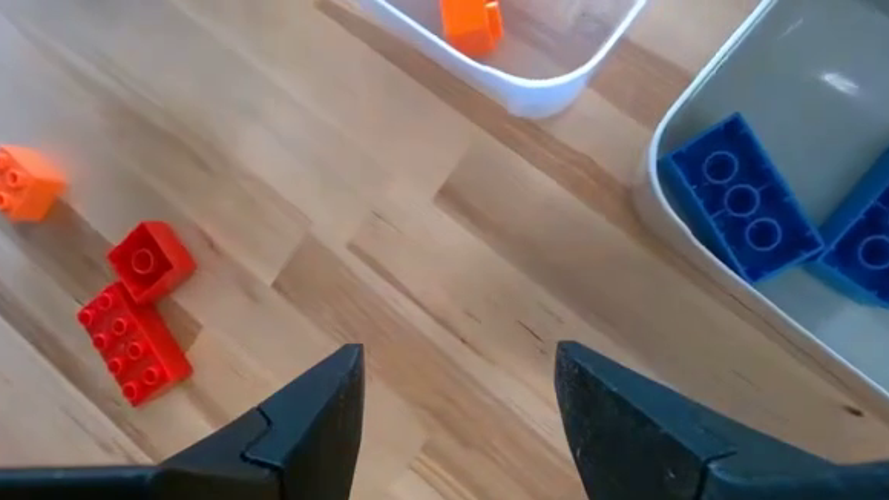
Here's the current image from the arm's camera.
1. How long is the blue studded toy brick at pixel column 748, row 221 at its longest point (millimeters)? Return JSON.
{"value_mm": 64}
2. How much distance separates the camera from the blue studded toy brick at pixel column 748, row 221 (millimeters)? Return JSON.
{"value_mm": 203}
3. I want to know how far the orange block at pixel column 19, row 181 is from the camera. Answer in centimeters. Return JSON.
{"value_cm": 28.2}
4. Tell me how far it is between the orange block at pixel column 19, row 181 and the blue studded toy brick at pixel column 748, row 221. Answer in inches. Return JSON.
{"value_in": 14.7}
